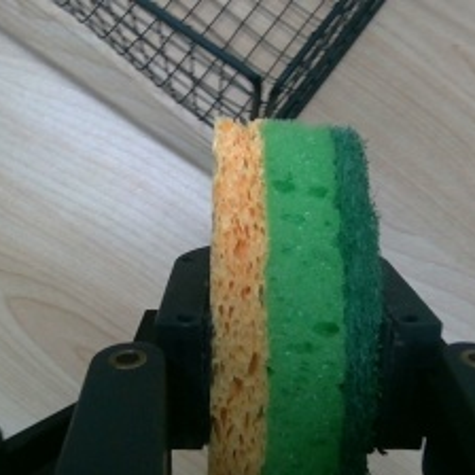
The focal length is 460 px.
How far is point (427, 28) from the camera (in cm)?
23.3
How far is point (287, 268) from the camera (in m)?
0.072
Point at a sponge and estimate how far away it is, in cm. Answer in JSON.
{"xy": [297, 293], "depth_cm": 7.1}
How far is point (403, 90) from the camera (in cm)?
22.8
